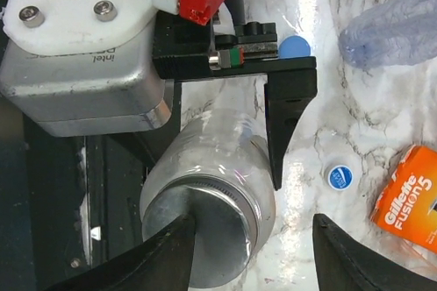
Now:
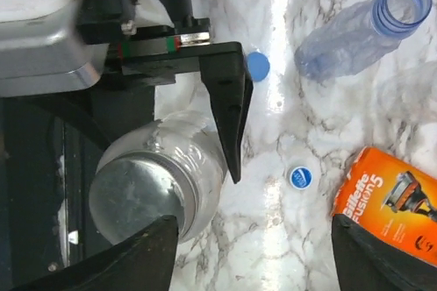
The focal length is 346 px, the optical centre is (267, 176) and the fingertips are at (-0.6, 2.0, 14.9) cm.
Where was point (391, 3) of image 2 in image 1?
out of view
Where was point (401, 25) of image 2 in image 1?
out of view
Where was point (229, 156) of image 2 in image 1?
[275, 166]
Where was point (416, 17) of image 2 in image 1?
out of view
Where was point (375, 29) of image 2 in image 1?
out of view
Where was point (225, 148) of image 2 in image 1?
[272, 158]
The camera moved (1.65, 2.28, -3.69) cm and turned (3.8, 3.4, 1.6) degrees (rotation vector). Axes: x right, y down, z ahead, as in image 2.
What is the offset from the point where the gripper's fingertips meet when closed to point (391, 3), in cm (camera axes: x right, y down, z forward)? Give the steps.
Same point in image 1: out of view, so can't triangulate
Estimated depth ≈ 20.1 cm
Right of the camera ≈ 7.3 cm
Down from the camera ≈ -10.2 cm
Offset = (right, down, depth) - fingertips = (7.3, -10.2, 20.1) - (-0.6, 2.0, 14.9) = (7.9, -12.2, 5.2) cm
Between the fingers? no
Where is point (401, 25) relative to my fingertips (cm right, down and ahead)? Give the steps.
Same point in image 1: out of view, so can't triangulate
Estimated depth ≈ 20.4 cm
Right of the camera = (x - centre x) * depth / focal length = (401 - 267) * 20.4 / 346 = 7.9 cm
Down from the camera = (y - centre y) * depth / focal length = (25 - 176) * 20.4 / 346 = -8.9 cm
Offset = (right, down, depth) - fingertips = (7.9, -8.9, 20.4) - (-0.6, 2.0, 14.9) = (8.5, -10.9, 5.5) cm
Between the fingers? no
